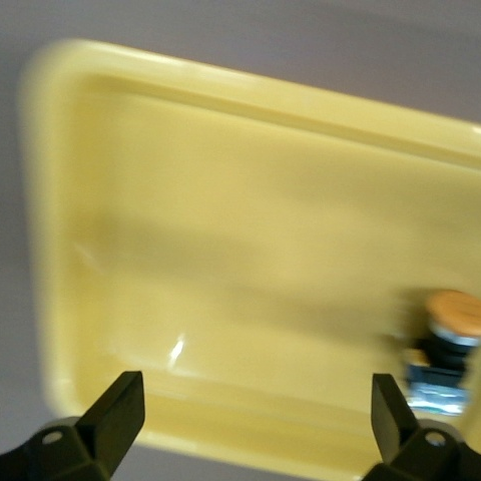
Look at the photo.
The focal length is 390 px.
[request] How far in front of the tool tip does the yellow tray at [266, 101] sit along the approach axis, ignoring sideways offset?
[reply] 0.036 m more.
[request] how far from the orange-yellow cap at [463, 313] are the gripper tips right now
[reply] The fingertips are 0.133 m from the orange-yellow cap at [463, 313].
[request] to point at the yellow tray at [266, 101] how must the gripper move in left right and up down
[reply] Just 0.001 m to the right and 0.124 m up.
